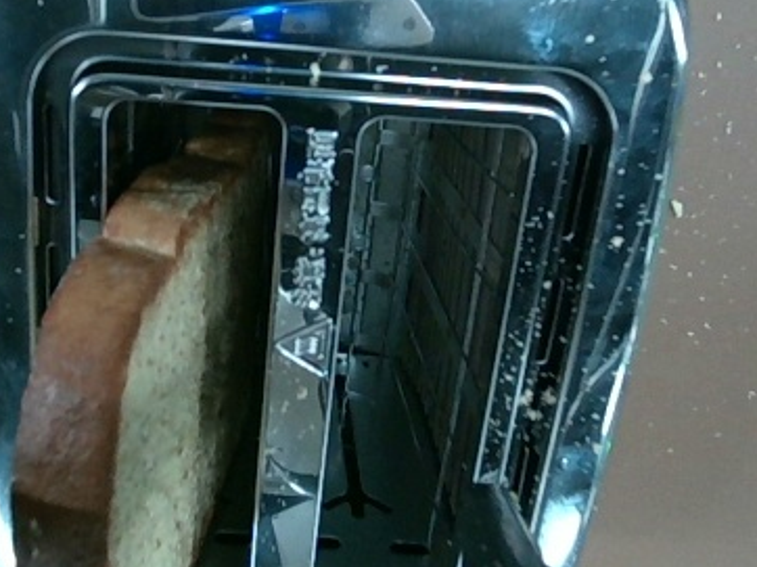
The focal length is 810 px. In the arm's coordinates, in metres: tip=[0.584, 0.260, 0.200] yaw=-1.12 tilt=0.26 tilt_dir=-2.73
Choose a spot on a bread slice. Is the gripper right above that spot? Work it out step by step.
Bread slice: pixel (143, 375)
Where the gripper would land: (239, 386)
Error right in the picture: about -0.014 m
Error up in the picture: about 0.032 m
Picture right, in the arm's axes = (cos(yaw), sin(yaw)) = (cos(-1.12), sin(-1.12)) = (0.436, -0.900)
Picture up, in the arm's axes = (-sin(yaw), cos(yaw)) = (0.900, 0.436)
Move = error right * picture right + error up * picture up = -0.014 * (0.436, -0.900) + 0.032 * (0.900, 0.436) = (0.023, 0.027) m
Goal = tip + move = (0.584, 0.260) + (0.023, 0.027) = (0.607, 0.287) m
Length of the move = sqrt(0.023^2 + 0.027^2) = 0.035 m
Lined up (within 0.02 m)? 0.035 >= 0.02, so no
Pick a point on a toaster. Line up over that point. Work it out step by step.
Toaster: pixel (442, 7)
Where the gripper would land: (239, 386)
Error right in the picture: about 0.043 m
Error up in the picture: about 0.095 m
Picture right, in the arm's axes = (cos(yaw), sin(yaw)) = (cos(-1.12), sin(-1.12)) = (0.436, -0.900)
Picture up, in the arm's axes = (-sin(yaw), cos(yaw)) = (0.900, 0.436)
Move = error right * picture right + error up * picture up = 0.043 * (0.436, -0.900) + 0.095 * (0.900, 0.436) = (0.104, 0.003) m
Goal = tip + move = (0.584, 0.260) + (0.104, 0.003) = (0.688, 0.263) m
Length of the move = sqrt(0.104^2 + 0.003^2) = 0.104 m
Lined up before moving (within 0.02 m)? 0.104 >= 0.02, so no
